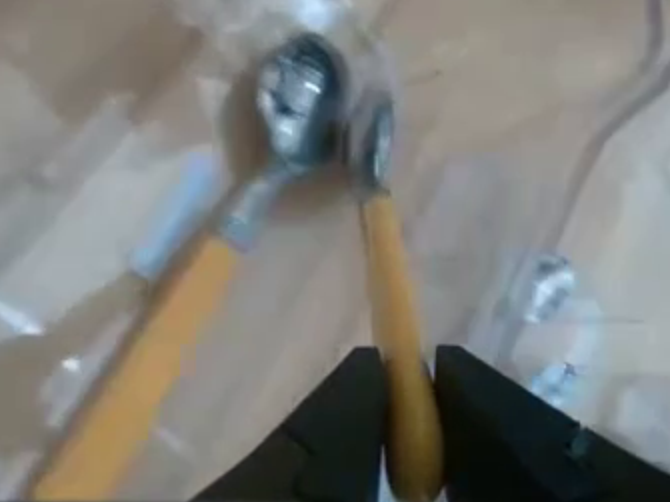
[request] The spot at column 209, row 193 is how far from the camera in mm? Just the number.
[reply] 216
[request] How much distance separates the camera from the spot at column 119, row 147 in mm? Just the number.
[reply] 199
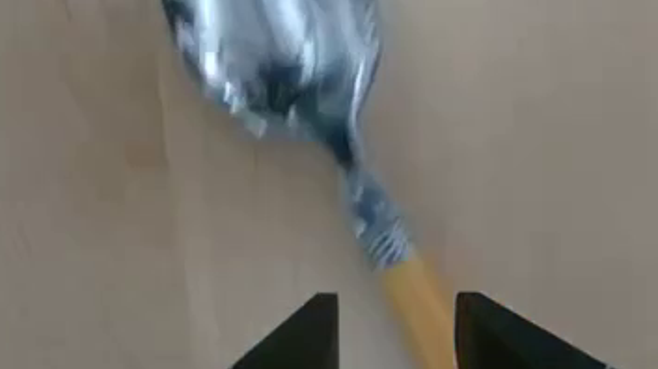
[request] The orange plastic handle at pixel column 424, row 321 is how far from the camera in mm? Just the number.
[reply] 155
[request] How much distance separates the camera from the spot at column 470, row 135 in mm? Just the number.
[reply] 149
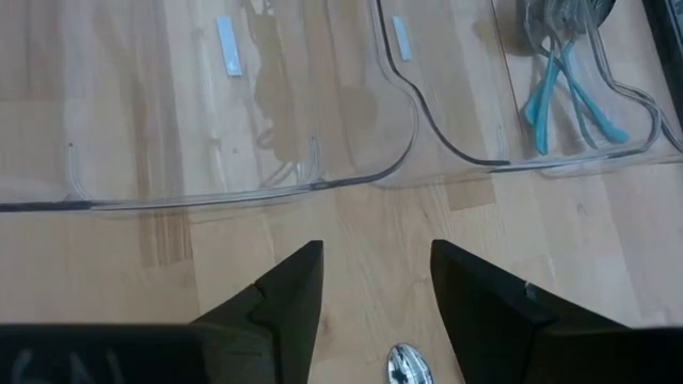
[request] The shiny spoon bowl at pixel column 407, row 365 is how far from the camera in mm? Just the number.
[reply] 231
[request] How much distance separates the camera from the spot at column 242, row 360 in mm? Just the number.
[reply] 44
